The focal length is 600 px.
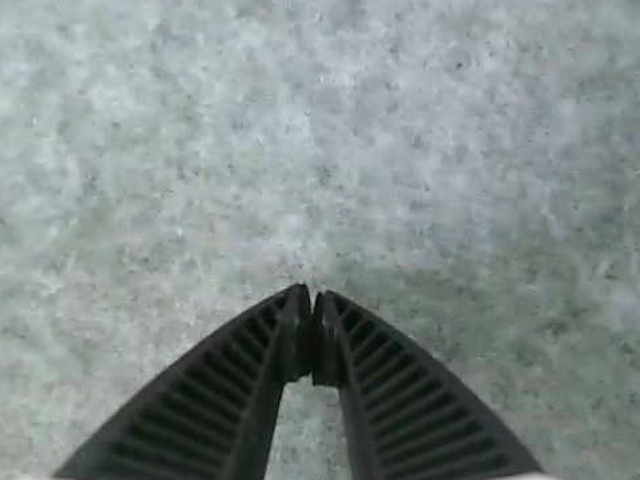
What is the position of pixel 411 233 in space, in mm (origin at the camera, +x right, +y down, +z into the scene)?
(21, -2, 140)

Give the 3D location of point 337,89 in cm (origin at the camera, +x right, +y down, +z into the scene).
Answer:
(0.4, -3.6, 14.1)

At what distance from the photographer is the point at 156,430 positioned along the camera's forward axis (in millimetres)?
89

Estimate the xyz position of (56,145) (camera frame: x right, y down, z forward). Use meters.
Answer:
(-0.059, -0.021, 0.138)

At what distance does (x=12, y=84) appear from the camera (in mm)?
138

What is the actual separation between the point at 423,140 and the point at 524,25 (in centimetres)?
3.8

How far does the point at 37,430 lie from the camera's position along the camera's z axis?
13.5 cm

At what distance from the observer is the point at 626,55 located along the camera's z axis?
0.144 m

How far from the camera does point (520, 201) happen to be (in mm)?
141

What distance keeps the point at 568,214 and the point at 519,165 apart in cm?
1.6

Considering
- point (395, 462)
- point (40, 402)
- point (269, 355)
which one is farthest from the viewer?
point (40, 402)

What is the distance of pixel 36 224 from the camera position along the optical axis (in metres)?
0.137

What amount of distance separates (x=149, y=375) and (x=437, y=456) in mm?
74

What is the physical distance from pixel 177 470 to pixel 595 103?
0.122 metres

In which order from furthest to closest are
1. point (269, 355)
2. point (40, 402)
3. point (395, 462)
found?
point (40, 402), point (269, 355), point (395, 462)

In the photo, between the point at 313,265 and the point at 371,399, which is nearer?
the point at 371,399

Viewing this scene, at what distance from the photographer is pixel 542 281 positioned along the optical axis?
14.1cm

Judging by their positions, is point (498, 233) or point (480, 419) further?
point (498, 233)

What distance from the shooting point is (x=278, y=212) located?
13.9 cm

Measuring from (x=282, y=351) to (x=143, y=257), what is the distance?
0.044 m

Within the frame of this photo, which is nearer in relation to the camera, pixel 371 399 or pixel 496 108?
pixel 371 399

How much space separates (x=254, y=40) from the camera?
140mm

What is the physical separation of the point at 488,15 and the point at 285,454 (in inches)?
4.44
